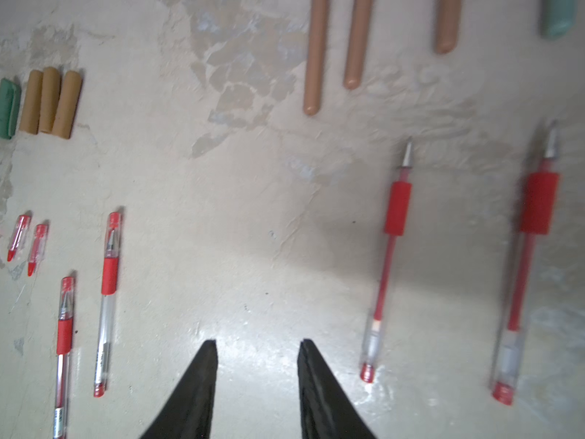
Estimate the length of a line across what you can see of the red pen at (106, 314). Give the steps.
True size ~ 14.9 cm
Endpoints: (100, 396), (114, 212)
Size in pixels = sqrt((114 - 100)**2 + (396 - 212)**2) = 185 px
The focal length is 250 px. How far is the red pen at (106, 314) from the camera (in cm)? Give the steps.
Depth = focal length * true size / size in pixels = 250 * 14.9 / 185 = 20.1 cm
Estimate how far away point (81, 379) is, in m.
0.228
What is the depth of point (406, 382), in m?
0.149
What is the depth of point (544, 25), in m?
0.132
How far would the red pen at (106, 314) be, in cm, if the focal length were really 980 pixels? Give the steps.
Depth = focal length * true size / size in pixels = 980 * 14.9 / 185 = 78.9 cm
